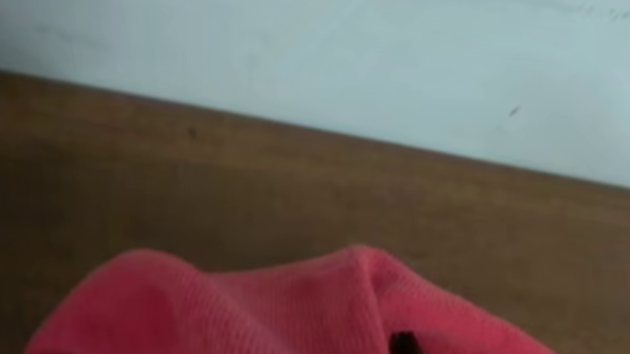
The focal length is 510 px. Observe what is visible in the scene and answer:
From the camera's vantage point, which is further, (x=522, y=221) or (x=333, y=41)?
(x=522, y=221)

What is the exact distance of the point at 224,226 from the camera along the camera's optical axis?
0.695 feet

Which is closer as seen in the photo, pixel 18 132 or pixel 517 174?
pixel 18 132

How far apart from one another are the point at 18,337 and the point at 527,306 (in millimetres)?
189

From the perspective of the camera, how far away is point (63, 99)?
23.3cm

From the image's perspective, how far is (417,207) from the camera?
9.17 inches

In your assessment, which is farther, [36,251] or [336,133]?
[336,133]

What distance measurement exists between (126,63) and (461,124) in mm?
153

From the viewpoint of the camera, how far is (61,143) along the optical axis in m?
0.221

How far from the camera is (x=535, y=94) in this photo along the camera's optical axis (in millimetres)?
219

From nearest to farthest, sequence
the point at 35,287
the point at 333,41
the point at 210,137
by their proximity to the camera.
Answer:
the point at 35,287
the point at 333,41
the point at 210,137

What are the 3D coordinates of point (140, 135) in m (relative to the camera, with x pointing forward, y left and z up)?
(0.230, 0.075, 0.018)

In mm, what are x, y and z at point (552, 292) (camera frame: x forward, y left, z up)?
(218, -105, -51)

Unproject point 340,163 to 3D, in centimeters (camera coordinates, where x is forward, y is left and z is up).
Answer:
(24.0, -1.3, 0.6)

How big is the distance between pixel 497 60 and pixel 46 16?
0.183 meters

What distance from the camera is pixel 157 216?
0.687 feet

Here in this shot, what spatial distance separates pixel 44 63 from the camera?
23.1cm

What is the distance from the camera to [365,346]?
0.078m

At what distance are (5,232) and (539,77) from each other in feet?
0.715

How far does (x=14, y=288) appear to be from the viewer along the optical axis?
0.184 meters

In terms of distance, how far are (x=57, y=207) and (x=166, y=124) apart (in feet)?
0.185

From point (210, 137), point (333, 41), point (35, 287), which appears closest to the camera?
point (35, 287)

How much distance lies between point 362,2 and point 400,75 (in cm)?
4.0
